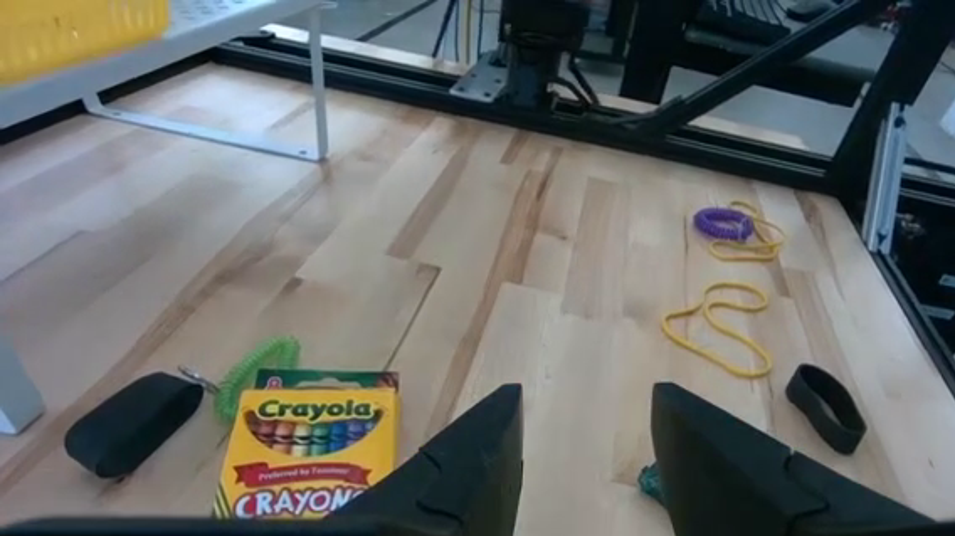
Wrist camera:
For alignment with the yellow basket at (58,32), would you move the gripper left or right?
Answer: The yellow basket at (58,32)? left.
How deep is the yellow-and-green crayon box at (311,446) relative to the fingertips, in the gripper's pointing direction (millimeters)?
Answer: About 111mm, forward only.
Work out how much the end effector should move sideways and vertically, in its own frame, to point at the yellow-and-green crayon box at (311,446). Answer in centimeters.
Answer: Move 11.4cm to the left and 8.6cm down.
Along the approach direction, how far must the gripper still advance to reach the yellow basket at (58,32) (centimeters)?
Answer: 14.4cm along the approach axis.
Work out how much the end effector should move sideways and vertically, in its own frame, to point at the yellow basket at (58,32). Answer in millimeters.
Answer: Go 205mm to the left and 85mm up.
